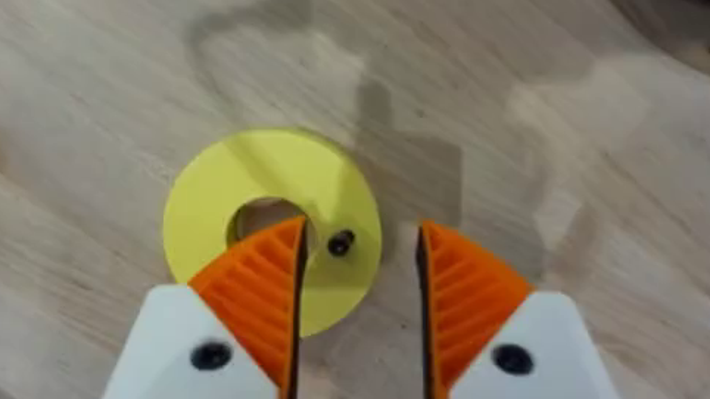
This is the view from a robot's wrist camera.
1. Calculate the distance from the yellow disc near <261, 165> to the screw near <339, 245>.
approx. 0.04 metres
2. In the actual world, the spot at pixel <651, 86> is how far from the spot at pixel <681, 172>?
approx. 0.04 metres
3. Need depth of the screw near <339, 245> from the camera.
approx. 0.21 metres
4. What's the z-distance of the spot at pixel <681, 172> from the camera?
approx. 0.22 metres
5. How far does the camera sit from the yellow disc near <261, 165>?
approx. 0.21 metres
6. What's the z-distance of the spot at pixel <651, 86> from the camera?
approx. 0.21 metres
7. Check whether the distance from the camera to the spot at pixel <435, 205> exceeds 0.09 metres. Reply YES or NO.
YES
